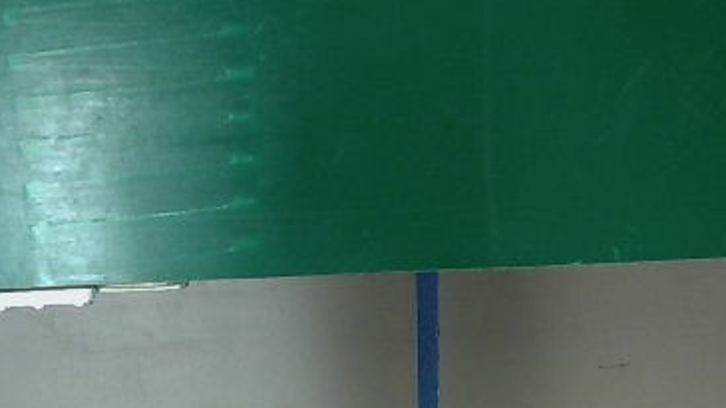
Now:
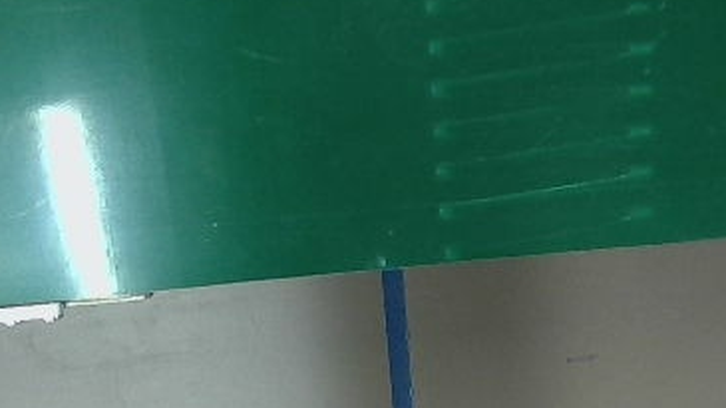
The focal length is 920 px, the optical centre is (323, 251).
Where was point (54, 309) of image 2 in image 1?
[86, 294]
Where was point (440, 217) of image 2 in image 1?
[480, 220]
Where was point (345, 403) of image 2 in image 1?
[368, 399]
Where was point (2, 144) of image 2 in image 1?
[39, 119]
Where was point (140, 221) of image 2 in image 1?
[178, 207]
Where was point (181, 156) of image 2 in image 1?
[225, 141]
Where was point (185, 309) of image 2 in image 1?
[211, 296]
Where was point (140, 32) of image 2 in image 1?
[189, 10]
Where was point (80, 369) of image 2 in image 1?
[100, 352]
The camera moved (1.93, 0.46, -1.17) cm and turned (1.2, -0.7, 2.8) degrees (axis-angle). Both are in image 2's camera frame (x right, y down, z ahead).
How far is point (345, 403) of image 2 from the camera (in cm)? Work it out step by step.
Match in image 1: (368, 399)
Lens distortion: small
Corrected for the turn = (368, 399) rotated by (-1.2, 0.7, -2.8) degrees = (387, 416)
Shift in x = 387 − 345 = 42 px
Pixels from centre = 387 − 323 = 64 px
Depth = (focal length × move right − pixels from centre × move ahead) ÷ shift = (920 × 1.93 − 64 × (-1.17)) ÷ 42 = (1775.6 − (-74.88)) ÷ 42 = 1850.48 ÷ 42 = 44.1 cm
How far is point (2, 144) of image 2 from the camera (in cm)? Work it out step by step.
Match in image 1: (39, 119)
Lens distortion: small
Corrected for the turn = (39, 119) rotated by (-1.2, 0.7, -2.8) degrees = (46, 153)
Shift in x = 46 − 2 = 44 px
Pixels from centre = 46 − 323 = -277 px
Depth = (focal length × move right − pixels from centre × move ahead) ÷ shift = (920 × 1.93 − (-277) × (-1.17)) ÷ 44 = (1775.6 − 324.09) ÷ 44 = 1451.51 ÷ 44 = 33.0 cm
